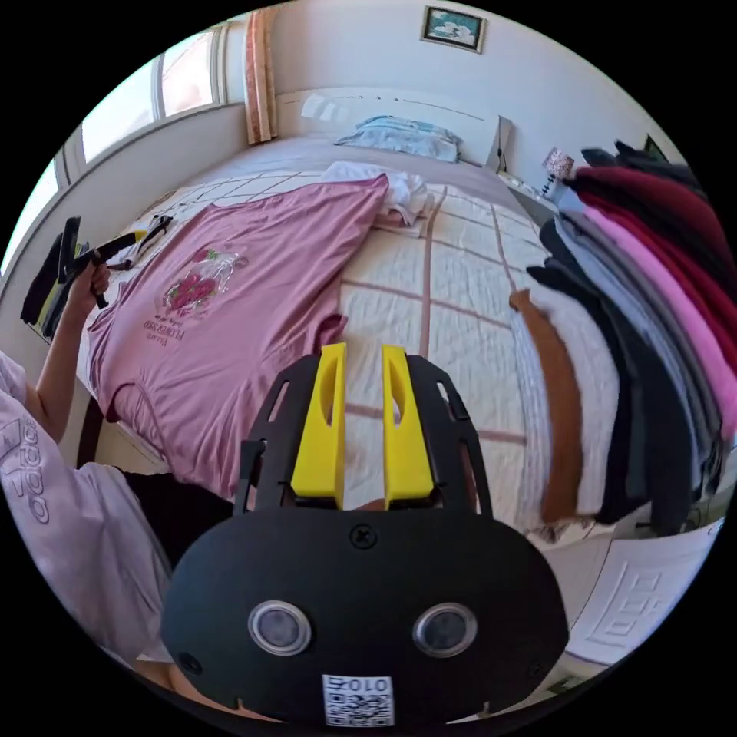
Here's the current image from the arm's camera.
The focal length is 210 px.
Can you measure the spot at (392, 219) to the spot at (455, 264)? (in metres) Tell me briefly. That's roughly 0.208 m.
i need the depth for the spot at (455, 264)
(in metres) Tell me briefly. I'd say 0.476 m.
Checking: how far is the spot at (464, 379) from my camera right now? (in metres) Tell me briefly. Depth: 0.342 m.
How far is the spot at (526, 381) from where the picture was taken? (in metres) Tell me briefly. Maybe 0.323 m.
